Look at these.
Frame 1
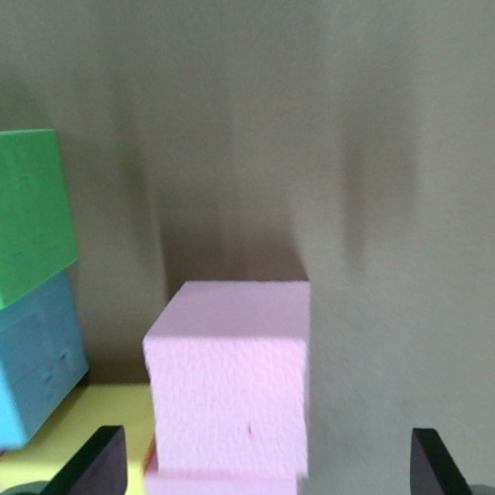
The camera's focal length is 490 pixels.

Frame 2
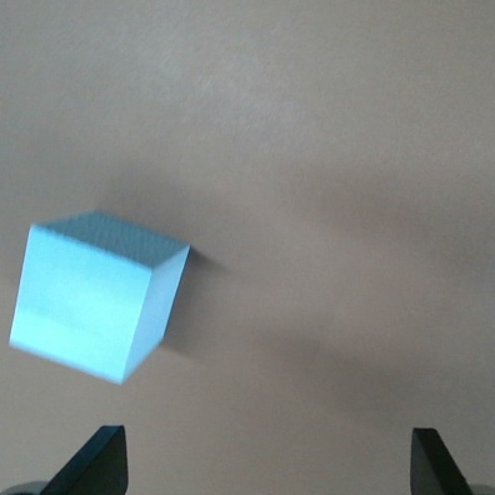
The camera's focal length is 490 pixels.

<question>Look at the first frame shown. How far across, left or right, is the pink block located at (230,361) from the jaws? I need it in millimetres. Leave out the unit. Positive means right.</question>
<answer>-13</answer>
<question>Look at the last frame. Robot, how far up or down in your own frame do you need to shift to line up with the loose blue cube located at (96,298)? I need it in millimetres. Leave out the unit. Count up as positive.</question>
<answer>+45</answer>
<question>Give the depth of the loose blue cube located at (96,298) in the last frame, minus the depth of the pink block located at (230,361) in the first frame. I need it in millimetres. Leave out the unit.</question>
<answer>57</answer>
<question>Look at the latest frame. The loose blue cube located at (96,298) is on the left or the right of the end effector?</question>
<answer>left</answer>
